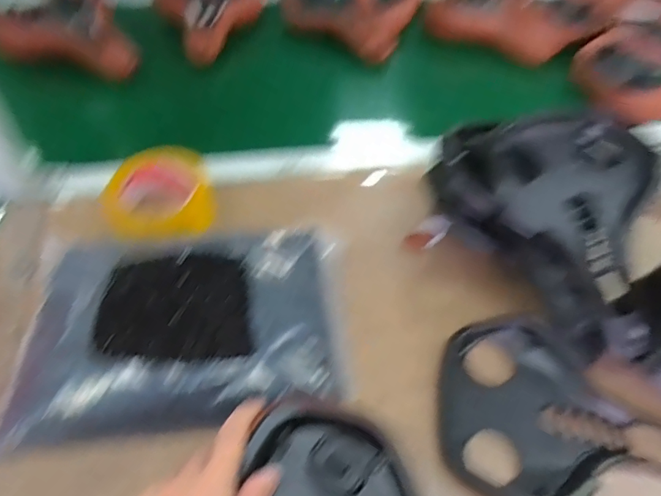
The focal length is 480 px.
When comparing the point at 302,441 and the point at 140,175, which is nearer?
the point at 302,441

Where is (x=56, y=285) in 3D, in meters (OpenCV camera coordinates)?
(-0.273, 0.037, 0.468)

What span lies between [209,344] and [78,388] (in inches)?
4.37

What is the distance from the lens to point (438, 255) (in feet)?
1.828

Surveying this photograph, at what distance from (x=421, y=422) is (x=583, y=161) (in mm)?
313

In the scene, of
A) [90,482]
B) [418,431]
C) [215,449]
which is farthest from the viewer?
[418,431]

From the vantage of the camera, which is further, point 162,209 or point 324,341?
point 162,209

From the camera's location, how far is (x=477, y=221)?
19.45 inches

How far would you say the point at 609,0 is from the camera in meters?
0.931

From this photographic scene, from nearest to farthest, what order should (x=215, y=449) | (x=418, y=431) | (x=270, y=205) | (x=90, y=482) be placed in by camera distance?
(x=215, y=449)
(x=90, y=482)
(x=418, y=431)
(x=270, y=205)

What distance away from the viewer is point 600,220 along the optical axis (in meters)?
0.470

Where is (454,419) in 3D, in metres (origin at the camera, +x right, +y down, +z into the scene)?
(0.112, 0.156, 0.441)

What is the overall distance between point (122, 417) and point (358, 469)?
0.195 metres

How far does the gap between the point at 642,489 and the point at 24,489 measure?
0.506 m

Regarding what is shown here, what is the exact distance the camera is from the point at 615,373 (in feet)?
1.544

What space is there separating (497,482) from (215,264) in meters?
0.318

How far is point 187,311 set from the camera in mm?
441

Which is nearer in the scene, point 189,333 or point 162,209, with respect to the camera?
point 189,333

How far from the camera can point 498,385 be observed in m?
0.461

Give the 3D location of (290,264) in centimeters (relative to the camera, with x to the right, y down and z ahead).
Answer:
(-4.2, 1.6, 48.7)

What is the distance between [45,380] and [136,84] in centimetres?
53.3

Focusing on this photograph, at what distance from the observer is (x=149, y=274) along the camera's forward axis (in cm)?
45.3

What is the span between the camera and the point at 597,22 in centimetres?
88.6
